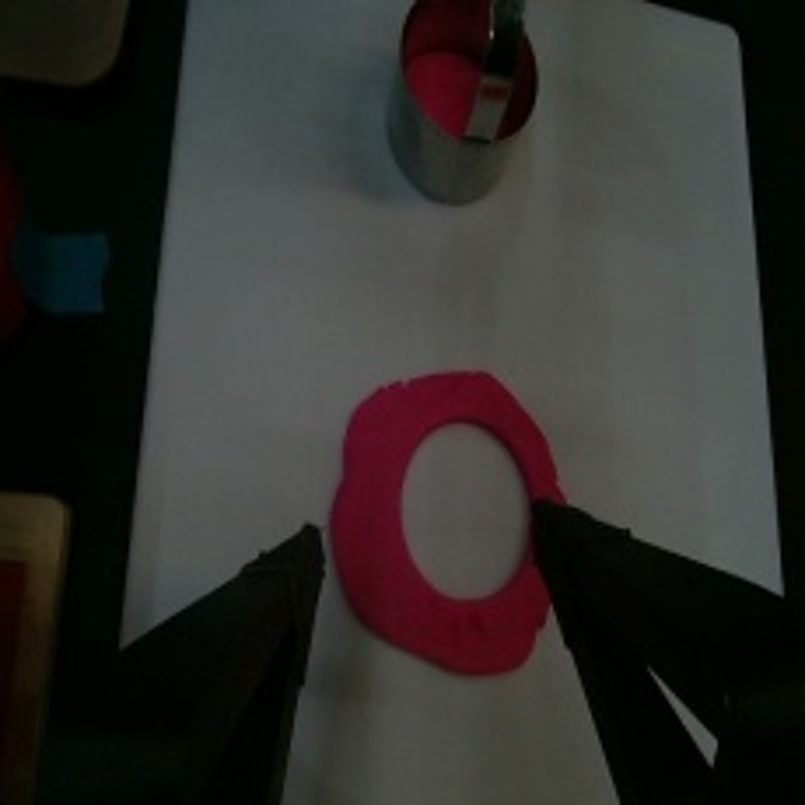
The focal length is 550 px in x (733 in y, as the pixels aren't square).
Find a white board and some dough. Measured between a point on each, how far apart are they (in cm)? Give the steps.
White board: at (320, 211), depth ≈ 25.2 cm
Dough: at (446, 624), depth ≈ 23.1 cm
Gap in the image plane ≈ 14.9 cm
Depth gap = 25.2 - 23.1 = 2.1 cm
Distance = √(gap in the image plane² + depth gap²) = √(14.9² + 2.1²) = 15.0 cm
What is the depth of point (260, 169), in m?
0.25
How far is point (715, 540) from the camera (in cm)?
26.8
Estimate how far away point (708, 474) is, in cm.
27.4
